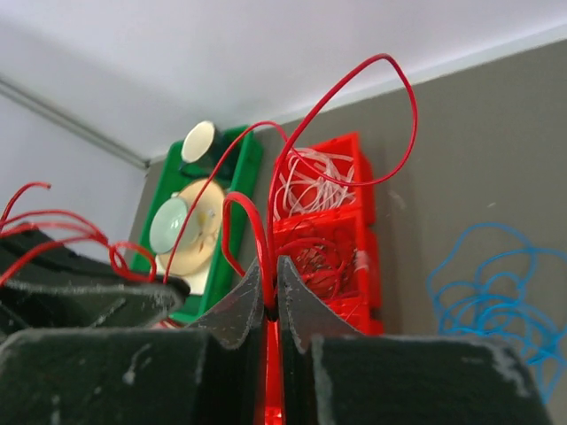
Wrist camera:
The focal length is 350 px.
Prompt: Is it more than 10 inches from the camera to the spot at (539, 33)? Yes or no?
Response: yes

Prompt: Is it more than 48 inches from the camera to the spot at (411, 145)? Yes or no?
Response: no

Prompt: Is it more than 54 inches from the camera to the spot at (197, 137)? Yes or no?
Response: no

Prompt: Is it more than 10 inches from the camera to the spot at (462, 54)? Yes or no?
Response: yes

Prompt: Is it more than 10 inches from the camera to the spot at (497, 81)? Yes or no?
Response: yes

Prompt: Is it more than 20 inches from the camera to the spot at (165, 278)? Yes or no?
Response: no

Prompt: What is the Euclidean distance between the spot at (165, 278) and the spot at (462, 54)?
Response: 21.6 inches

